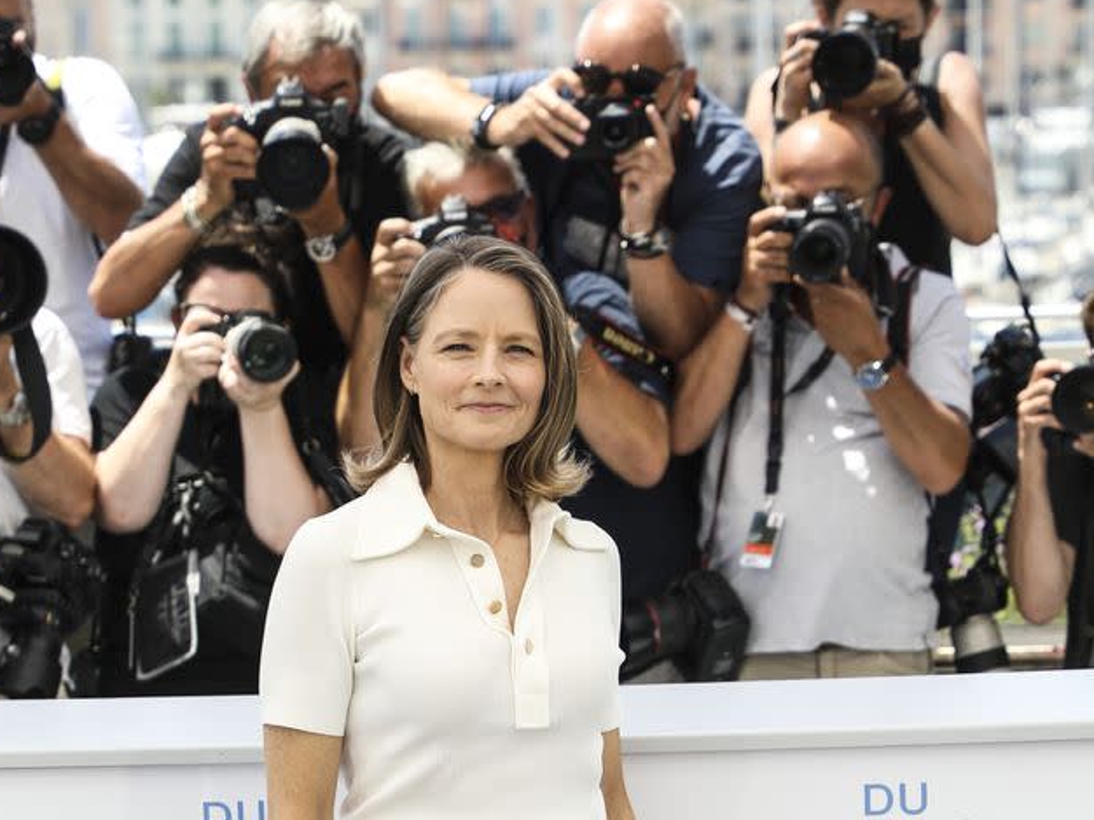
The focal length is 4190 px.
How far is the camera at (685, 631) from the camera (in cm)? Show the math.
Edges: (621, 625), (751, 625)
True size ≈ 22.5 cm
Size in the image = 751 − 621 = 130 px
Distance from the camera = focal length × true size ÷ size in the image = 4190 × 22.5 ÷ 130 = 725.2 cm
